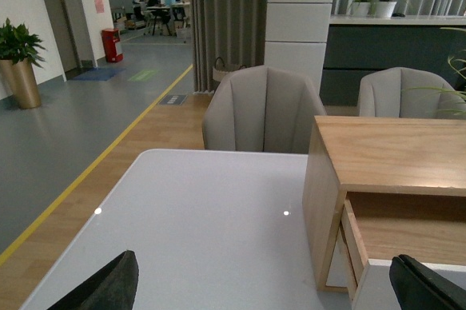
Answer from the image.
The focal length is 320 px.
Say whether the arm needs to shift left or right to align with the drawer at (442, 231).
right
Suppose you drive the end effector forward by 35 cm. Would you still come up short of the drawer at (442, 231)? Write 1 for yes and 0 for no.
0
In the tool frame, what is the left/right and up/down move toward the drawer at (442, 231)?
right: 28.3 cm, down: 19.3 cm
